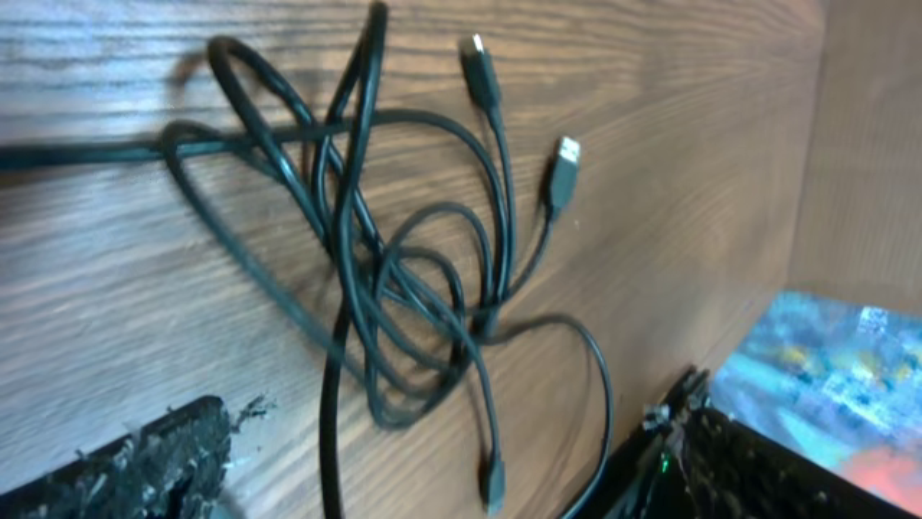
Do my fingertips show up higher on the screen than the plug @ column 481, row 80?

No.

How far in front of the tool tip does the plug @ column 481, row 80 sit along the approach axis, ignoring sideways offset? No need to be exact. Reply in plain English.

The gripper's remaining advance to be level with the plug @ column 481, row 80 is 15 cm.

